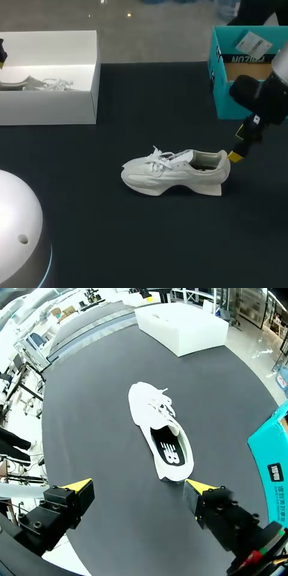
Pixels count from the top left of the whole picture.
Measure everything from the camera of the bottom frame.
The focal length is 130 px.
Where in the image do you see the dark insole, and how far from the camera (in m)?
(170, 451), 0.288 m

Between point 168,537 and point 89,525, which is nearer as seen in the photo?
point 168,537

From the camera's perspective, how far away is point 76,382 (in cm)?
48.8

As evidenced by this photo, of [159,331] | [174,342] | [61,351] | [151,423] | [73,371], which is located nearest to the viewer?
[151,423]

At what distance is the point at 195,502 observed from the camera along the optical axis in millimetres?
84

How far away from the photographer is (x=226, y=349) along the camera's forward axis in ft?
1.376

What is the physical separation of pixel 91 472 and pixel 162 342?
0.588 m

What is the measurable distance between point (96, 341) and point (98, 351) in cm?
15.3

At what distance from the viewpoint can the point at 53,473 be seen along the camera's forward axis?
36.1 cm

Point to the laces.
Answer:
(159, 401)

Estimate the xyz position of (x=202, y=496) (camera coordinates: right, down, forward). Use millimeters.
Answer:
(42, 46, 74)

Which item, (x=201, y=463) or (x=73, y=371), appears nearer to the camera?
(x=201, y=463)

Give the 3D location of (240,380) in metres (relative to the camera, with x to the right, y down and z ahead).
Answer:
(0.384, -0.207, 0.356)

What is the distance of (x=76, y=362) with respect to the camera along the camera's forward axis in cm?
56.0

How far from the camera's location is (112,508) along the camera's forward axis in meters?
0.296

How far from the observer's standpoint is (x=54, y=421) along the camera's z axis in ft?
1.438

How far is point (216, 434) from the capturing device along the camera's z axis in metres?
0.316

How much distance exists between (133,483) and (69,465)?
0.750 ft

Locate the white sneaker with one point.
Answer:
[162,432]

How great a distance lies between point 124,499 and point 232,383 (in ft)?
1.745
